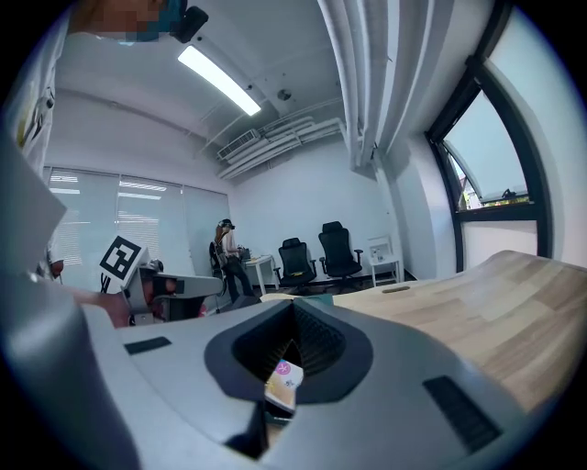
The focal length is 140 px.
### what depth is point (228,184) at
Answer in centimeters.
Looks like 319.6 cm.

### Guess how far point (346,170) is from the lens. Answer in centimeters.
That's 233.9 cm.

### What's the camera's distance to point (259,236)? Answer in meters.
Depth: 2.998 m.

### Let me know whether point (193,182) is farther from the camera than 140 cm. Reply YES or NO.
YES

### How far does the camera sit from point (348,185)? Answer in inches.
That's 91.7 in.

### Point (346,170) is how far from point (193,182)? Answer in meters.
I'd say 2.962 m.

